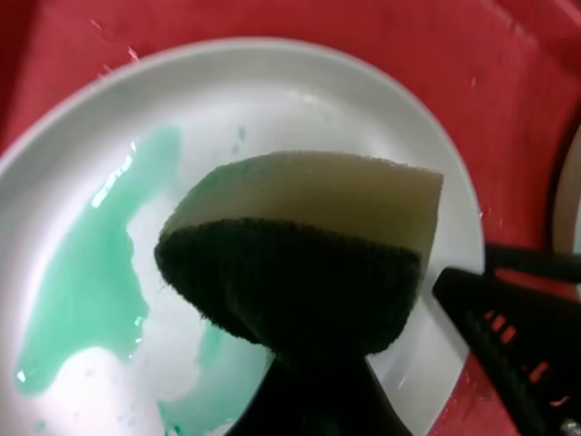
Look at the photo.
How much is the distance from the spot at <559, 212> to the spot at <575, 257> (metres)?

0.06

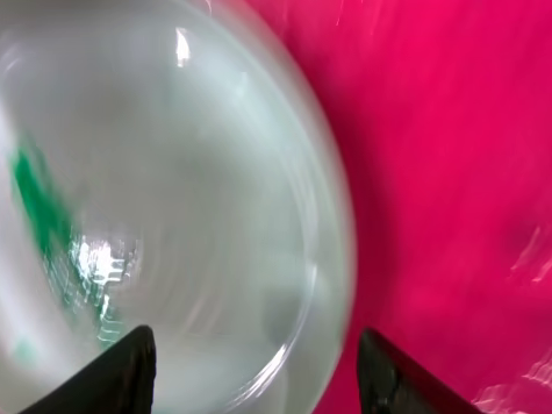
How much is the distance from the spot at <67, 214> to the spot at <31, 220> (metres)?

0.02

